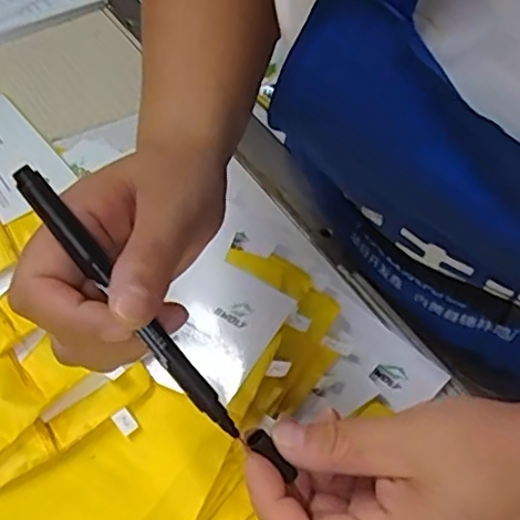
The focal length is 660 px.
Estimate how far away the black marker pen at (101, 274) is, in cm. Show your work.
Opposite edges: (18, 168), (234, 437)
Actual size across the line of sight ≈ 12.6 cm
Apparent size = √((234 - 18)² + (437 - 168)²) = 345 px
Distance = focal length × actual size / apparent size = 660 × 12.6 / 345 = 24.1 cm
